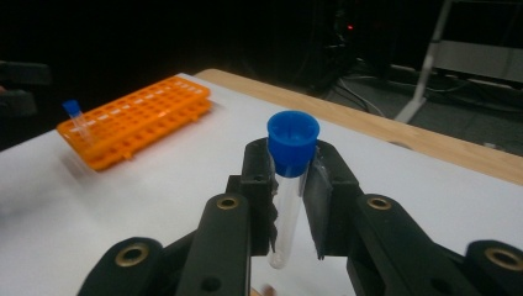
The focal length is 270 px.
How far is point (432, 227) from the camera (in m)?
0.299
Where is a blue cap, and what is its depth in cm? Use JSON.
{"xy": [72, 106], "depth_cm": 35.5}
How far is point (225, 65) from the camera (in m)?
1.670
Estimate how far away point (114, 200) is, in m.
0.368
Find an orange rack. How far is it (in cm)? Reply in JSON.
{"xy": [133, 120], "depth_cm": 44.2}
